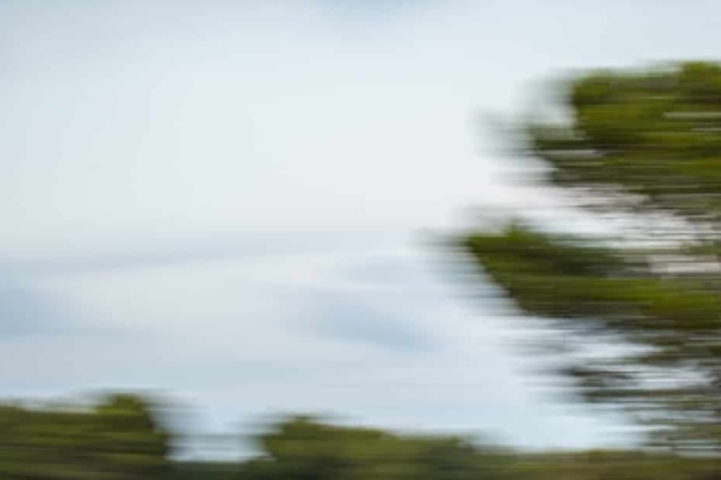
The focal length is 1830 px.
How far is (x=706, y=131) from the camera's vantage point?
3570cm

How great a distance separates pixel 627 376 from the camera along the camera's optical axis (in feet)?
116

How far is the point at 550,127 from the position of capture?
3664cm

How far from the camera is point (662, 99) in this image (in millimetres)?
36266

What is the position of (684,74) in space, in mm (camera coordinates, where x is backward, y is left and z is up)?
(-36444, -6469, 3327)

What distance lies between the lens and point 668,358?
3481cm

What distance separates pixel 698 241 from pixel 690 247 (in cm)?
20

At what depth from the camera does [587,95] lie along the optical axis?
36.6 meters

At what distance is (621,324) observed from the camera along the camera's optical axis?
3526cm

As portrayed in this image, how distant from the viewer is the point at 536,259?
3593 cm

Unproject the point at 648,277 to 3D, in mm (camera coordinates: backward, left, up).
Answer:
(-35480, -5623, -722)

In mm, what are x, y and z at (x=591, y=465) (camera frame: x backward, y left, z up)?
(-37691, -4793, -4677)

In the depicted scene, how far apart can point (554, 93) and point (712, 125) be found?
332 centimetres

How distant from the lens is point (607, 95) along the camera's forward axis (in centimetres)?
3658
